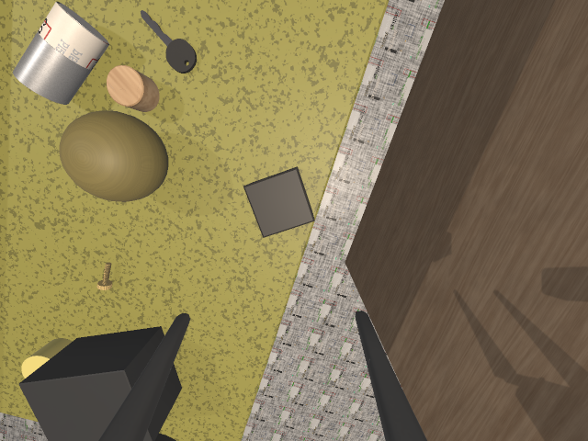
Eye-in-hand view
Should the TCP slide left or right to align with the cylinder near (132, 88)?
=> Left.
Is the box near (96, 384) left or right of the gripper, and by how much? Roughly is fine.
=> 16 centimeters left.
The ball, left or right of the fingertips, and how much? Roughly is fine.
=> 11 centimeters left.
What depth does the camera see the box near (96, 384) at? Roughly is fine.
=> 21 centimeters.
How far from the tips of my gripper is the battery? Roughly is fine.
=> 23 centimeters.
Give me the side offset to the key, measured from the fingertips. Roughly is fine.
=> 9 centimeters left.
